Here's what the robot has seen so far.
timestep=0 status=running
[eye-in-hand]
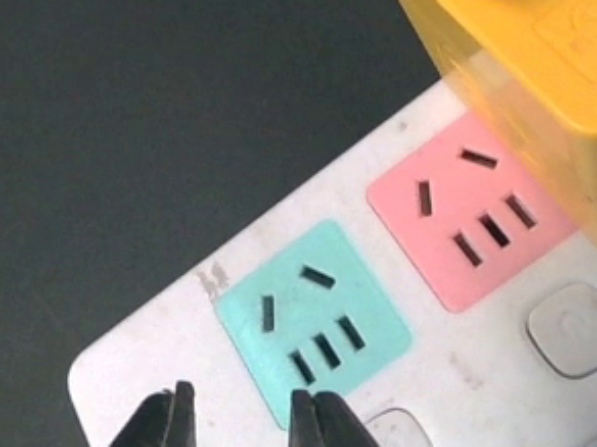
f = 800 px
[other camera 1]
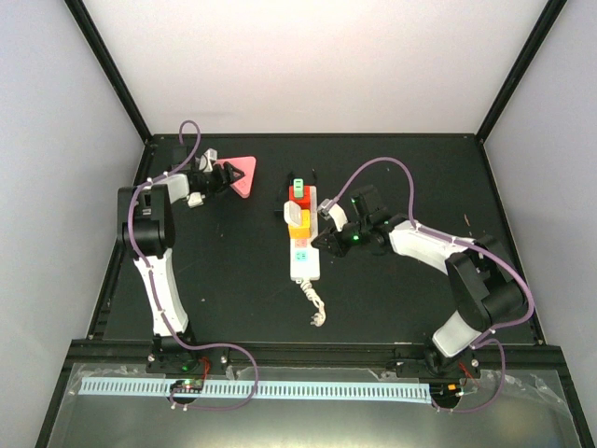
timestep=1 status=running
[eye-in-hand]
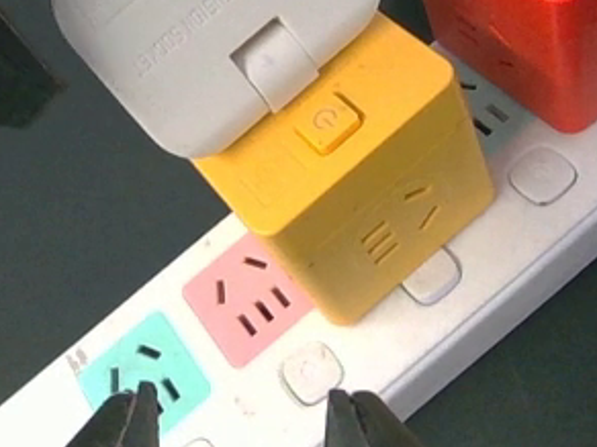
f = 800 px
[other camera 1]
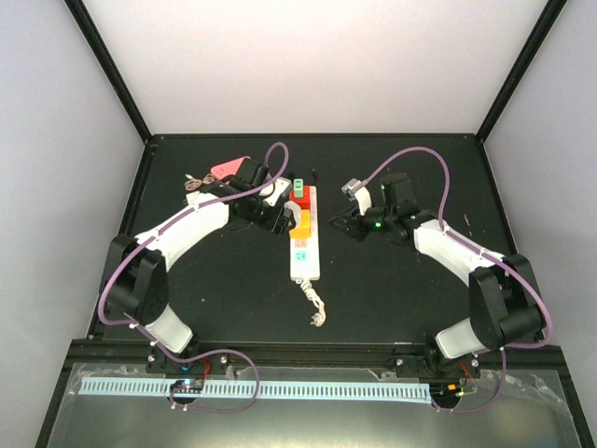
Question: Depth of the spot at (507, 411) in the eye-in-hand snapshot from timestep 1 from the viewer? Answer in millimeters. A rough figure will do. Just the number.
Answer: 233

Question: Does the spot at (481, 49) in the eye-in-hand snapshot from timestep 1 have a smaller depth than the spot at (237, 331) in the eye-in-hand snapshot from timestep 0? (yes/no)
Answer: no

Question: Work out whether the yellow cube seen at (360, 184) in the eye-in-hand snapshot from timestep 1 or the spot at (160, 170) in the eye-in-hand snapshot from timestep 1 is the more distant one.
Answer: spot at (160, 170) in the eye-in-hand snapshot from timestep 1

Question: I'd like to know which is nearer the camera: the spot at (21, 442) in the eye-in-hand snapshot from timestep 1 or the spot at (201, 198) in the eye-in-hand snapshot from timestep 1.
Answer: spot at (21, 442) in the eye-in-hand snapshot from timestep 1

